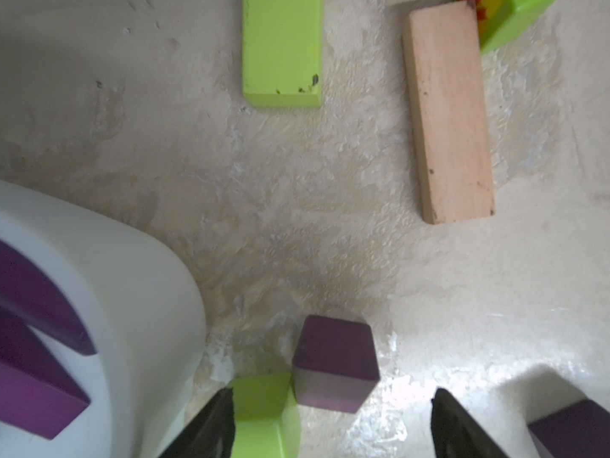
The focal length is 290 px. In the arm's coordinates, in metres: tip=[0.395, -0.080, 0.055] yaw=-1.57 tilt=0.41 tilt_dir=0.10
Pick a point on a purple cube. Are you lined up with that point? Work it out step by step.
Purple cube: at (334, 363)
Spot straight below the gripper: (334, 395)
Offset right in the image ≈ 0.000 m
Offset up in the image ≈ 0.010 m
Image right, in the arm's axes = (cos(yaw), sin(yaw)) = (cos(-1.57), sin(-1.57)) = (0.001, -1.000)
Image up, in the arm's axes = (-sin(yaw), cos(yaw)) = (1.000, 0.001)
Move = offset right * image right + offset up * image up = 0.000 * (0.001, -1.000) + 0.010 * (1.000, 0.001) = (0.010, 0.000) m
Target = tip + move = (0.395, -0.080) + (0.010, 0.000) = (0.405, -0.080) m
Distance to move = sqrt(0.010^2 + 0.000^2) = 0.010 m
Lined up (within 0.02 m)? 0.010 < 0.02, so yes
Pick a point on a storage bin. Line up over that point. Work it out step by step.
Storage bin: at (152, 274)
Spot straight below the gripper: (334, 395)
Offset right in the image ≈ -0.061 m
Offset up in the image ≈ 0.040 m
Image right, in the arm's axes = (cos(yaw), sin(yaw)) = (cos(-1.57), sin(-1.57)) = (0.001, -1.000)
Image up, in the arm's axes = (-sin(yaw), cos(yaw)) = (1.000, 0.001)
Move = offset right * image right + offset up * image up = -0.061 * (0.001, -1.000) + 0.040 * (1.000, 0.001) = (0.040, 0.061) m
Target = tip + move = (0.395, -0.080) + (0.040, 0.061) = (0.435, -0.019) m
Distance to move = sqrt(0.040^2 + 0.061^2) = 0.073 m
Lined up before moving (within 0.02 m)? 0.073 >= 0.02, so no
